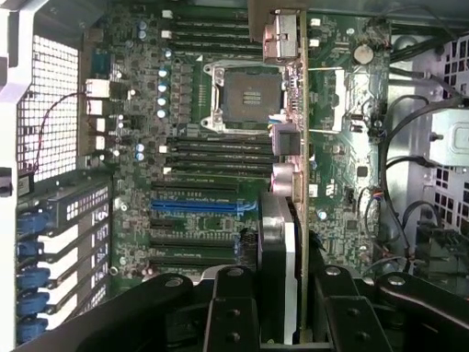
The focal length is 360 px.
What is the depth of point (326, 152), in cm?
38.2
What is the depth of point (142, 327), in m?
0.087
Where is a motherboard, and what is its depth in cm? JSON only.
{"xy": [186, 122], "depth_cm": 37.3}
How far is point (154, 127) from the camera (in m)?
0.377
